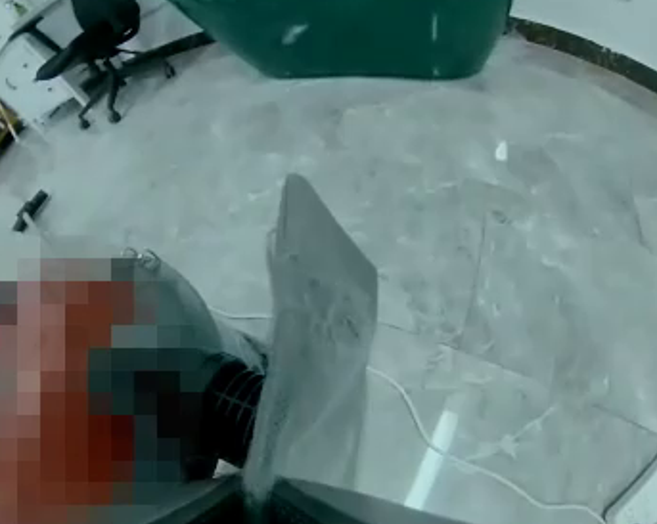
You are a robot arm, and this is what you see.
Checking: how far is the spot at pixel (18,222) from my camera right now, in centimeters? 94.3 centimeters
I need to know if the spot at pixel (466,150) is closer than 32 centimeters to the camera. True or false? false
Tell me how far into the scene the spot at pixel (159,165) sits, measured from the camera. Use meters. 0.929 meters
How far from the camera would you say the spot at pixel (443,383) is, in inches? 18.1 inches
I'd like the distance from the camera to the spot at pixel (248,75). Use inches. 45.3 inches
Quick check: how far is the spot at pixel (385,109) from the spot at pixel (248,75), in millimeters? 657 millimeters
